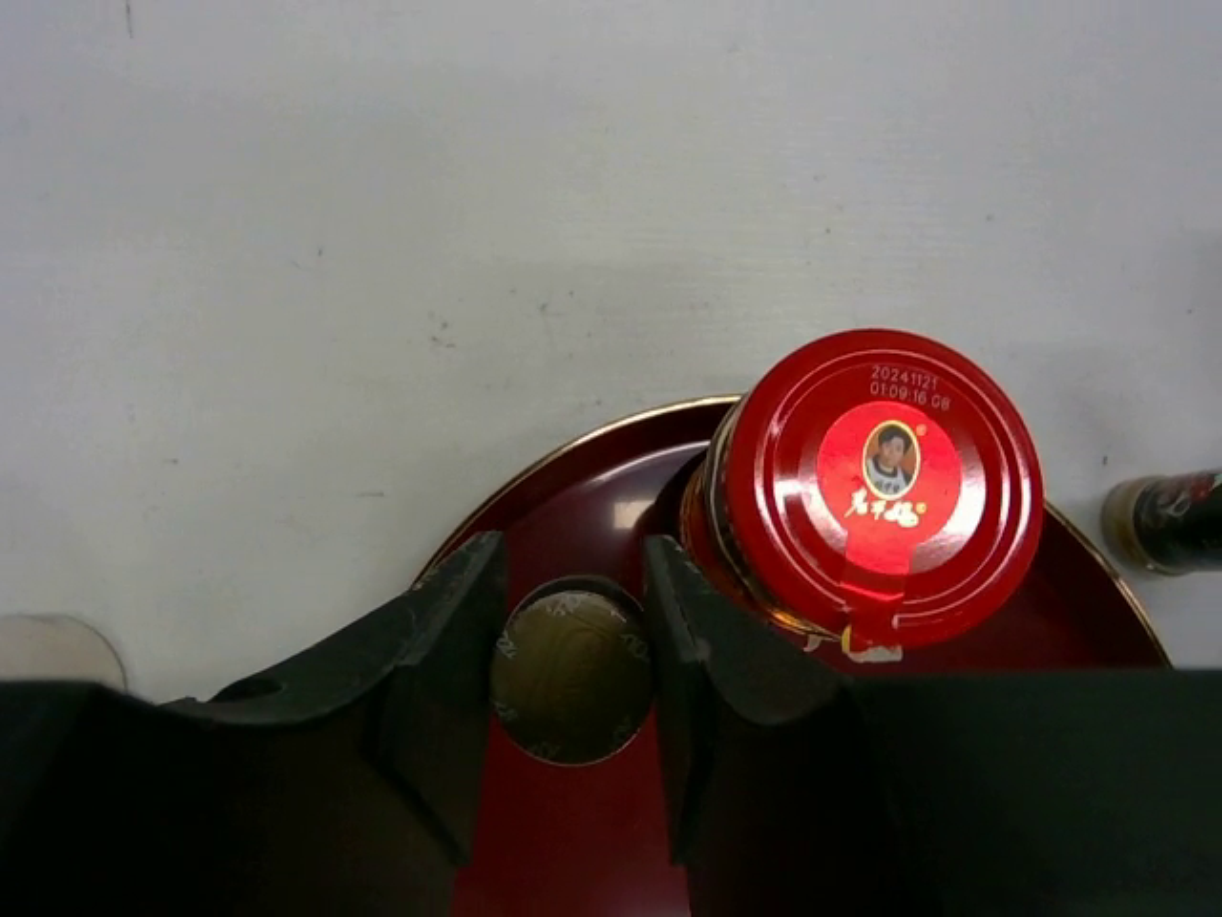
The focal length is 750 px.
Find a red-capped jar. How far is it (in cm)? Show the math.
Pixel: (863, 501)
Edge pixels: (739, 404), (1014, 587)
Size in the image = √((1014 − 739)² + (587 − 404)²) = 330 px
Actual size ≈ 6.7 cm
Depth = focal length × actual size ÷ size in the image = 750 × 6.7 ÷ 330 = 15.2 cm
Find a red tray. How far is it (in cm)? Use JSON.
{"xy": [569, 839], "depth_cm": 26.2}
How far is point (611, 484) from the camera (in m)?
0.280
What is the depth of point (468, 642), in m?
0.111
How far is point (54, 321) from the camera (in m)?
0.286
